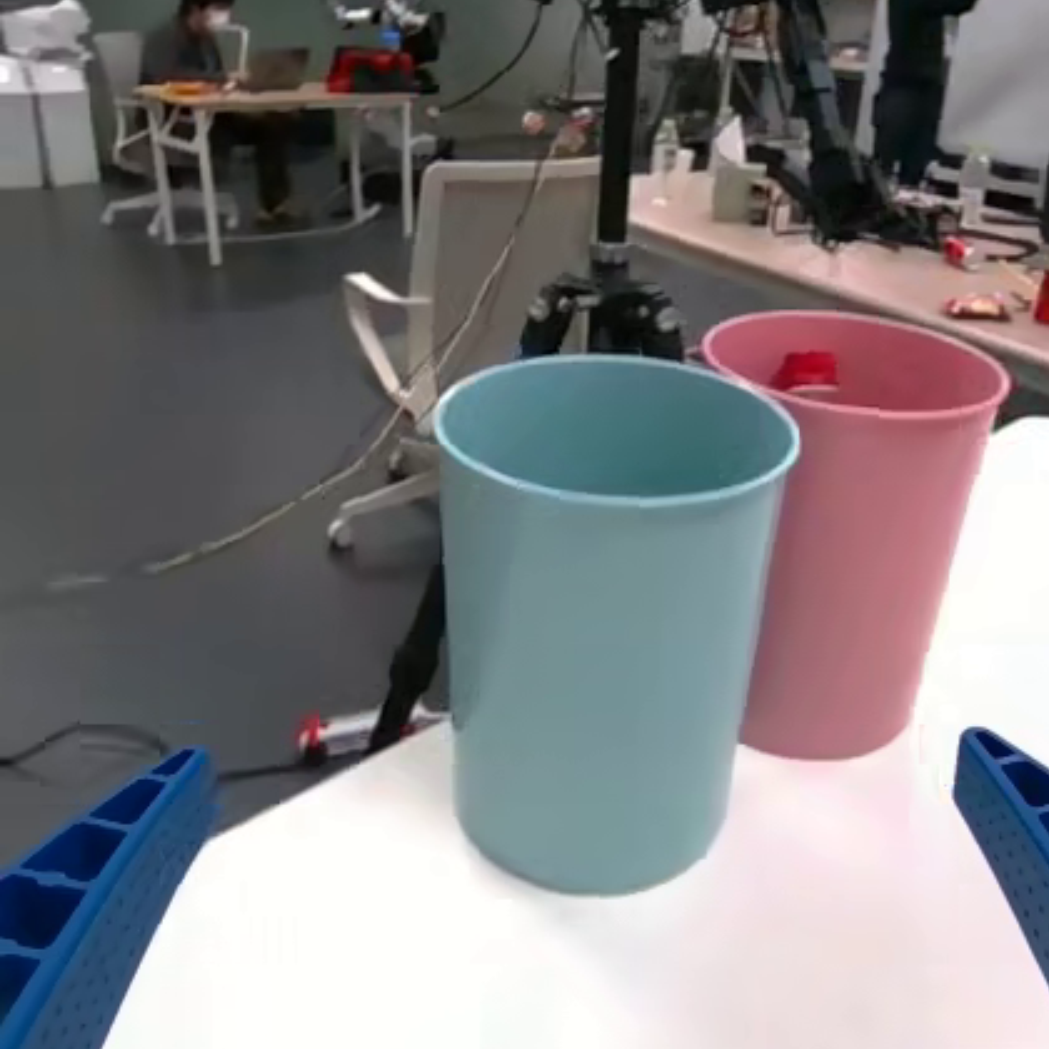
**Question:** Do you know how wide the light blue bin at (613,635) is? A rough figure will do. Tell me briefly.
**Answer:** Probably around 146 mm.

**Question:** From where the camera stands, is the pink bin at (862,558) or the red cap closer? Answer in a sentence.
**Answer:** That would be the pink bin.

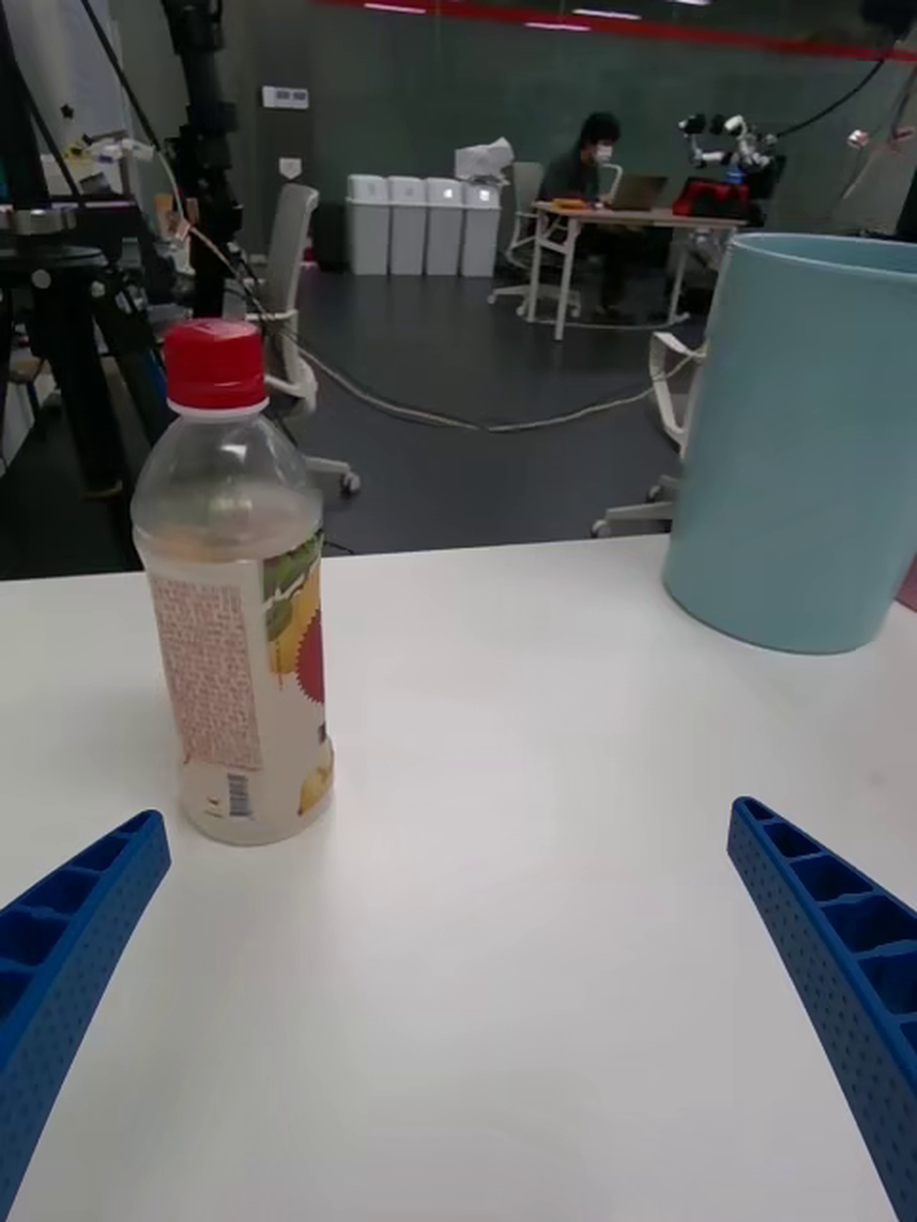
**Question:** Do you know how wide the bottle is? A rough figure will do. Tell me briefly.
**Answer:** Probably around 60 mm.

